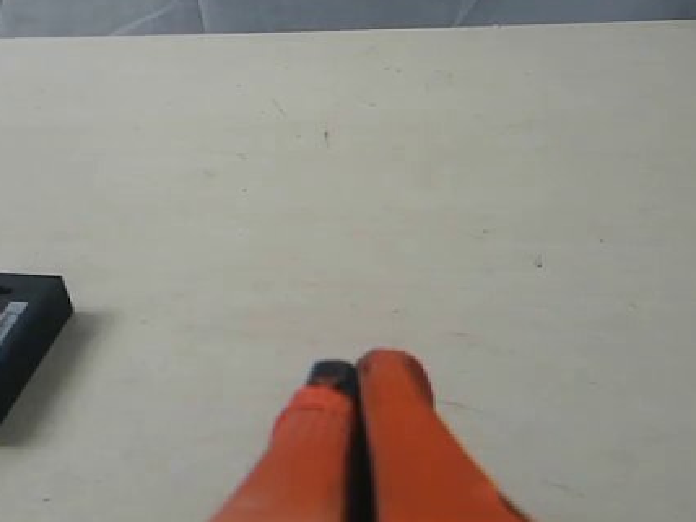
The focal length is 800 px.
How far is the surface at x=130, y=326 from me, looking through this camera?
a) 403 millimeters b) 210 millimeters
a
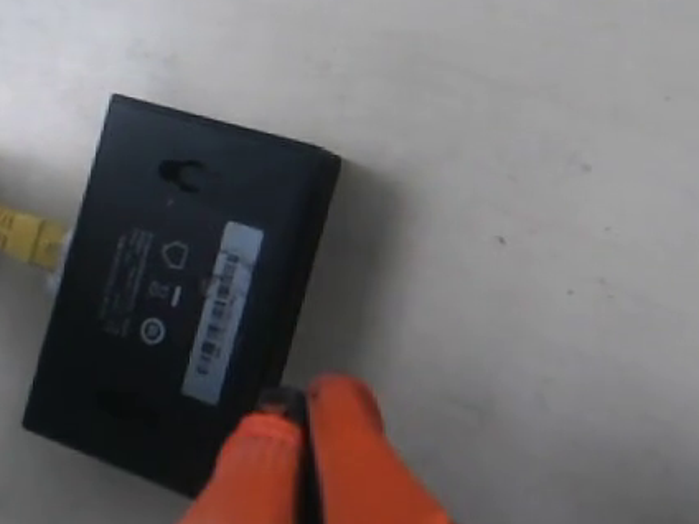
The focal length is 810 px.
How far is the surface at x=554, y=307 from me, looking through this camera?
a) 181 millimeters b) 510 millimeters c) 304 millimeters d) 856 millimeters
a
